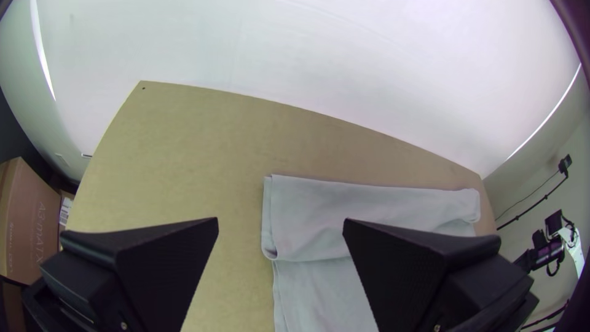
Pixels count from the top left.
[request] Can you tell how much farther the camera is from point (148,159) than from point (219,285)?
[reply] 56 mm
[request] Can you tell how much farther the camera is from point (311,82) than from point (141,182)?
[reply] 143 mm
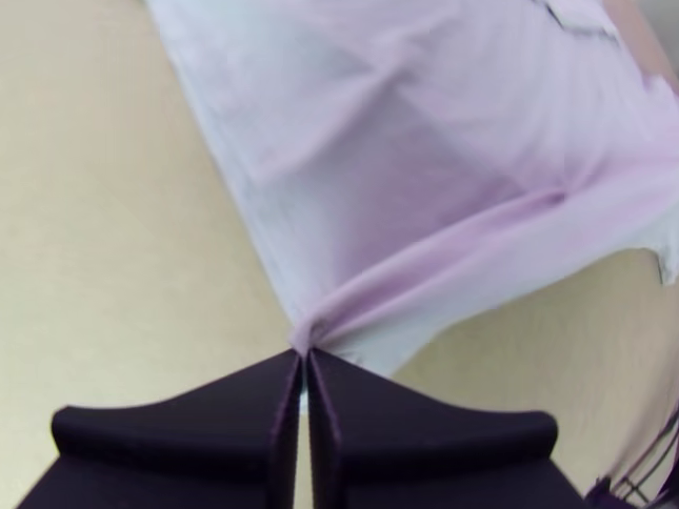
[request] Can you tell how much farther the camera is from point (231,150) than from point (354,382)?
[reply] 141 mm
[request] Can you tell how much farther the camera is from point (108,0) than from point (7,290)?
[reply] 31 mm
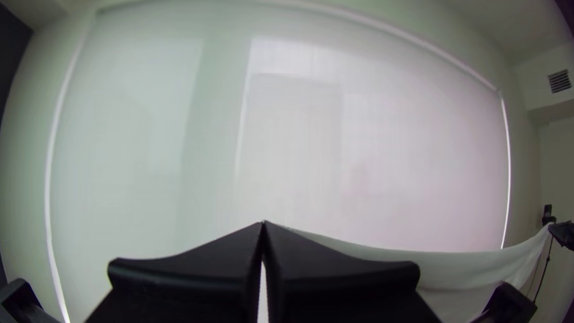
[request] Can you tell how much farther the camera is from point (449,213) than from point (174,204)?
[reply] 107 mm
